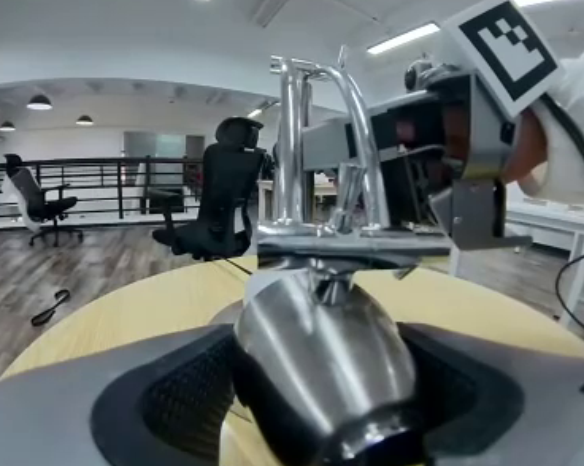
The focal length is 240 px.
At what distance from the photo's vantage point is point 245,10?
9.316 feet

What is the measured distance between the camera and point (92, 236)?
260.9 centimetres

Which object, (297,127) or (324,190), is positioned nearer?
(297,127)

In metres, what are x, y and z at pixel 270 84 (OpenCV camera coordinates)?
(-0.399, -2.498, 3.606)

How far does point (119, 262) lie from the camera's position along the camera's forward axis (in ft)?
6.705

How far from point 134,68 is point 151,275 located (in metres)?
3.008

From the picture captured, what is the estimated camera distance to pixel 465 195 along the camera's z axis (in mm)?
117

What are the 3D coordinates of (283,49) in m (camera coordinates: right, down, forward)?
(-0.205, -3.186, 3.495)

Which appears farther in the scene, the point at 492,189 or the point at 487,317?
the point at 487,317

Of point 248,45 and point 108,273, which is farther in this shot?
point 248,45

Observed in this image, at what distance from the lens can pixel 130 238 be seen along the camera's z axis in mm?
2722

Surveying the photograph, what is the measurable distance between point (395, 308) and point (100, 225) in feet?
13.111

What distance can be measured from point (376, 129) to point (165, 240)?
1538 millimetres

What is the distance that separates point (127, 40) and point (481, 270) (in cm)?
540.9

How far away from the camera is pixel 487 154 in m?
0.098

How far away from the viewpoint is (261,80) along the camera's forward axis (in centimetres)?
351.4

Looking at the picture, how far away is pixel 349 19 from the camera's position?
112.97 inches

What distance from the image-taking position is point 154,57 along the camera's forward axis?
275.0cm

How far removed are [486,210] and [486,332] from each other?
8.94 inches

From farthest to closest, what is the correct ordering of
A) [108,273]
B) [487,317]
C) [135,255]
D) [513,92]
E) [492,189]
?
1. [135,255]
2. [108,273]
3. [487,317]
4. [492,189]
5. [513,92]

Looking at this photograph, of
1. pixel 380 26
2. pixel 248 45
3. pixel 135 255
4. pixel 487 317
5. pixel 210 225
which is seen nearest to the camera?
pixel 487 317

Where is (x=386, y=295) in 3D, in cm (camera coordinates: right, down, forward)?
(14.0, 9.7, 34.2)

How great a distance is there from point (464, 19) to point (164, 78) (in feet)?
13.346
